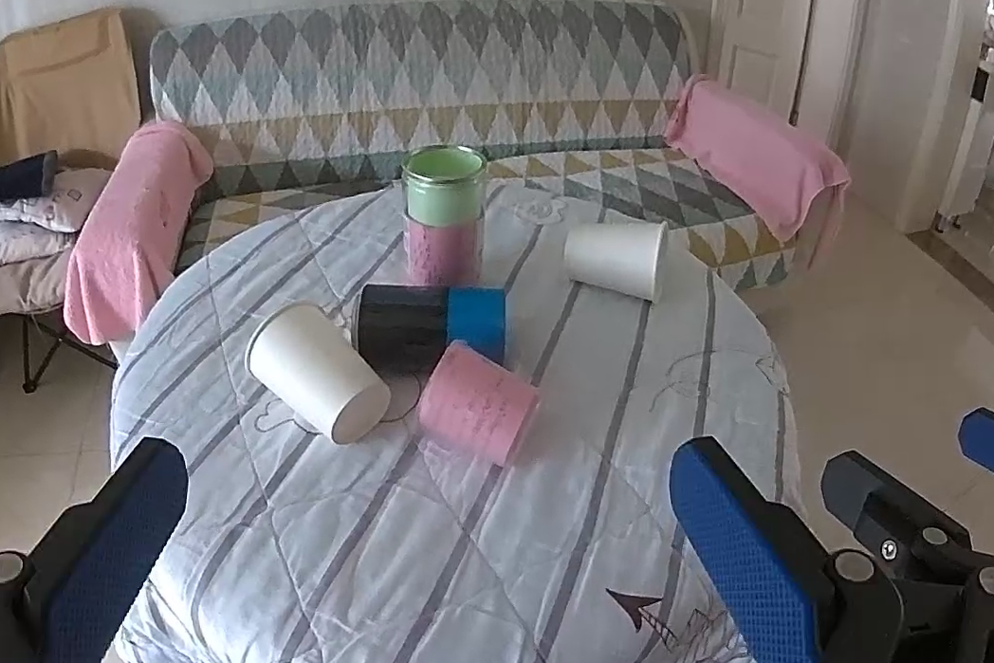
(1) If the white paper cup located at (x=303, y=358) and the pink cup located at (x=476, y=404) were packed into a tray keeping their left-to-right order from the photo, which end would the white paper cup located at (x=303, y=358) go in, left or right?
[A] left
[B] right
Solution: A
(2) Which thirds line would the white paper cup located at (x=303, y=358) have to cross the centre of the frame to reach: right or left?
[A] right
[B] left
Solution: A
